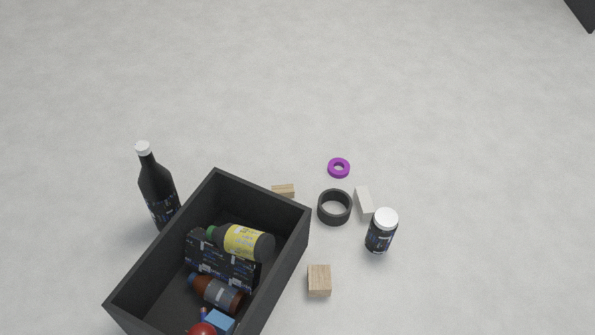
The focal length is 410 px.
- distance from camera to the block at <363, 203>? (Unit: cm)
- 108.8 centimetres
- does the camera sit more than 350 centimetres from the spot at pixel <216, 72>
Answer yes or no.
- no
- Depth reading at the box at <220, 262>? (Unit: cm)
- 91.2 centimetres
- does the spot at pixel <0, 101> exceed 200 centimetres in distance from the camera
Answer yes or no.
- no
